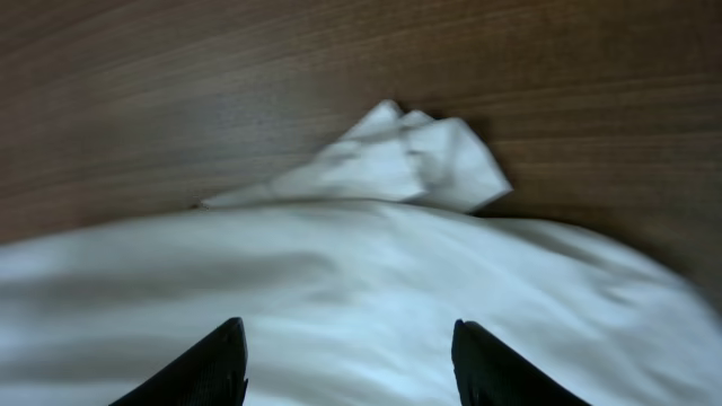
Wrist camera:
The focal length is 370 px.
Distance the end effector must still advance to draw level with the white fabric seen at [350, 271]? Roughly is fine.
Answer: Estimated 15 cm.
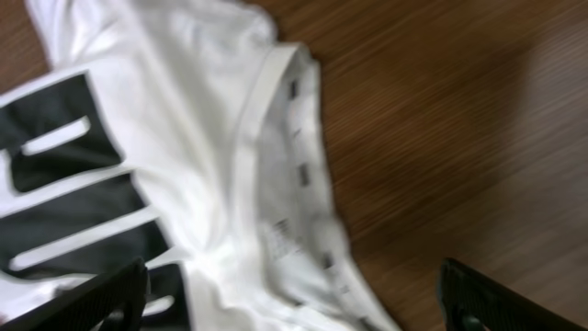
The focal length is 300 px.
Distance the end effector must still advance to draw level with the white fabric seen at [195, 77]? Roughly is fine.
Answer: Estimated 13 cm.
